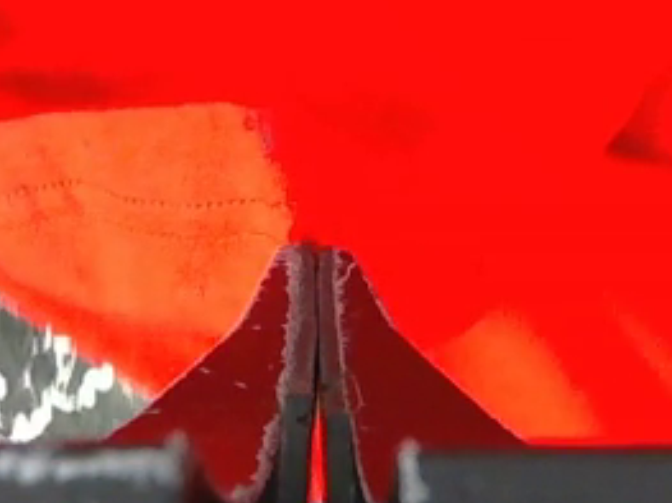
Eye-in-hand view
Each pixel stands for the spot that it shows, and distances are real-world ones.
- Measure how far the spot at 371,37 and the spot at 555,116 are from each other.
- Approx. 41 millimetres
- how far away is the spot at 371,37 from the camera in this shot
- Approx. 204 millimetres
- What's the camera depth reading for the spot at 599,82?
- Approx. 192 millimetres
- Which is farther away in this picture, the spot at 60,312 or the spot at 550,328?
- The spot at 60,312
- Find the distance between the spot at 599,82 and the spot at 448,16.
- Approx. 32 millimetres
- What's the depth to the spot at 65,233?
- Approx. 222 millimetres
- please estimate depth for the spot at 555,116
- Approx. 196 millimetres
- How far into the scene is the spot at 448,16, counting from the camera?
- Approx. 198 millimetres
